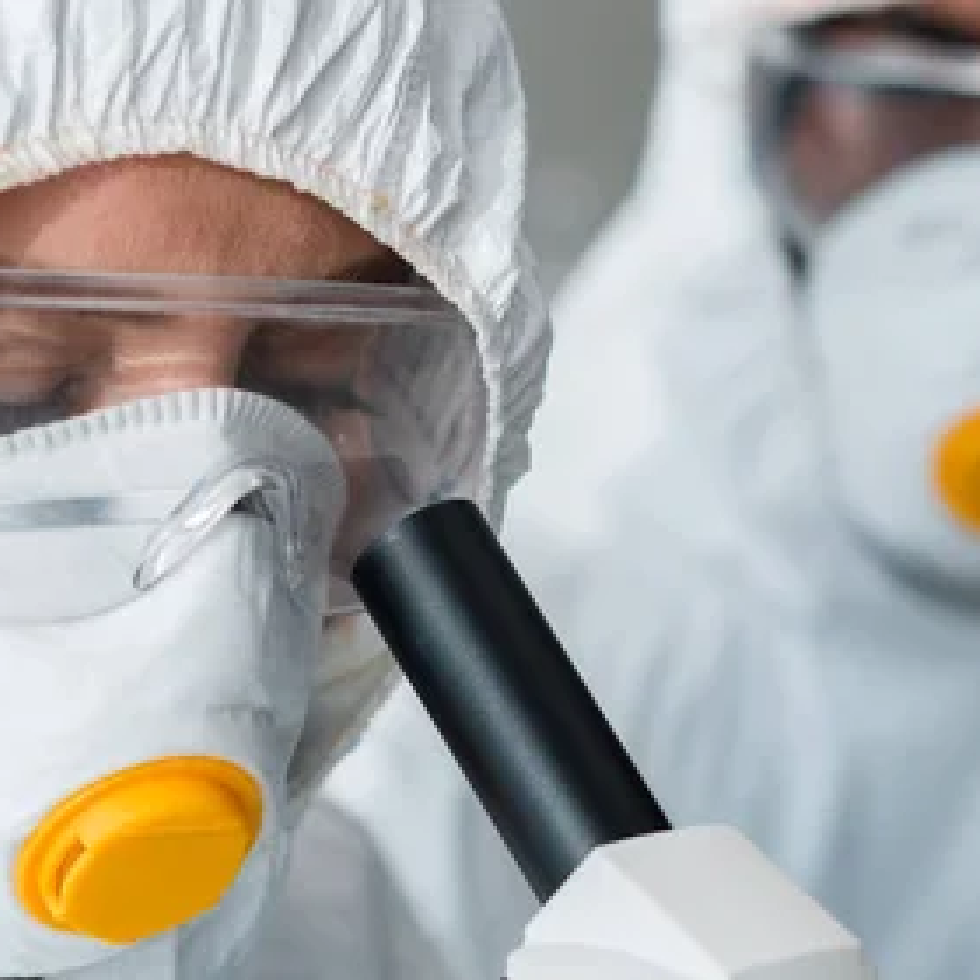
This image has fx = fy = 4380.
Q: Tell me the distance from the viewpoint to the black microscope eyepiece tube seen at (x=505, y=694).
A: Roughly 80.2 cm
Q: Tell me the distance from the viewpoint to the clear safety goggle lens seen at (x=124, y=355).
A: Roughly 90.0 cm
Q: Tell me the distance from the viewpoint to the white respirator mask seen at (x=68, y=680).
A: Roughly 89.7 cm
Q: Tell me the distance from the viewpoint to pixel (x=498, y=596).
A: Roughly 81.0 cm
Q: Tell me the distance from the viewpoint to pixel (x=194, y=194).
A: Roughly 89.8 cm
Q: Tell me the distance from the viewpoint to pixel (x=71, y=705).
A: Roughly 89.7 cm
